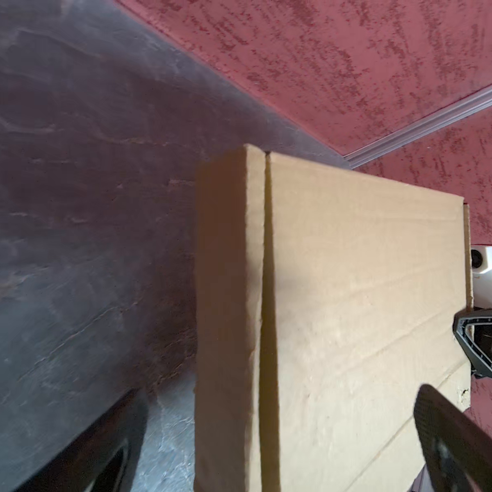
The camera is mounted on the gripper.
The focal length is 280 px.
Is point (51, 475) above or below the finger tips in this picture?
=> below
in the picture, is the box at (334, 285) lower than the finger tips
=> no
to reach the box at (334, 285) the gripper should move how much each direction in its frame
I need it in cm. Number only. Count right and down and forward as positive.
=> (2.4, -1.5, 4.2)
